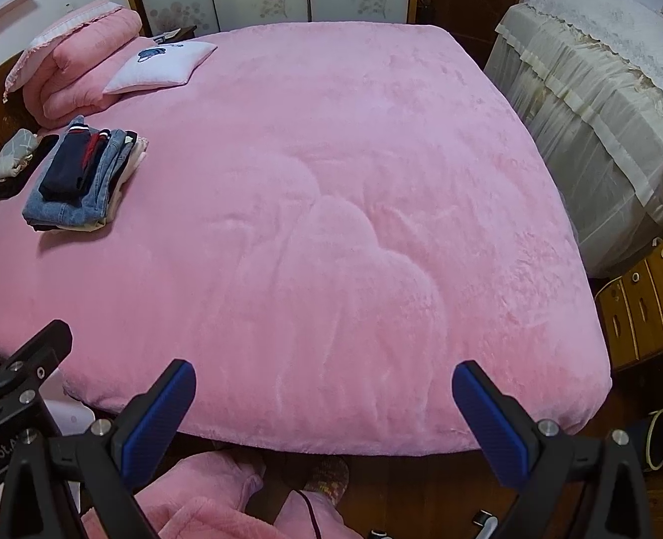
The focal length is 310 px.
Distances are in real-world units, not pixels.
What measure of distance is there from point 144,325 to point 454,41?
1558 mm

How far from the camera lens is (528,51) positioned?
1015 mm

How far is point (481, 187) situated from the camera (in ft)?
1.841

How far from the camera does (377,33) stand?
1061 mm

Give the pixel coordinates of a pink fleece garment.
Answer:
[234,528]

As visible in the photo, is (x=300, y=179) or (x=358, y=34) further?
(x=358, y=34)

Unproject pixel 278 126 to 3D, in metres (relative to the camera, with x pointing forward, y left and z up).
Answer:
(0.689, 0.128, 0.353)

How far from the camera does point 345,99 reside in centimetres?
74.4

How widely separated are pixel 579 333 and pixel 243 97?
3.345ft

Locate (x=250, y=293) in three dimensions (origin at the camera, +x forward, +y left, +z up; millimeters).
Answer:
(472, 129, -39)

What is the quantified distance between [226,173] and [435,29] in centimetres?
135.3

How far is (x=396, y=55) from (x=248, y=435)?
1217 mm

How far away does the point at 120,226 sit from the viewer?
0.561m

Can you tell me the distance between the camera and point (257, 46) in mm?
1041

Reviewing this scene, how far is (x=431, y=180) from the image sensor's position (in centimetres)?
57.4

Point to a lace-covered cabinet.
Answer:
(612, 95)

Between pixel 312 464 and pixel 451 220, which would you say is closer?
pixel 451 220

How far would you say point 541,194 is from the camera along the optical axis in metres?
0.558

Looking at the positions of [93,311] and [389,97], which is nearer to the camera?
[93,311]
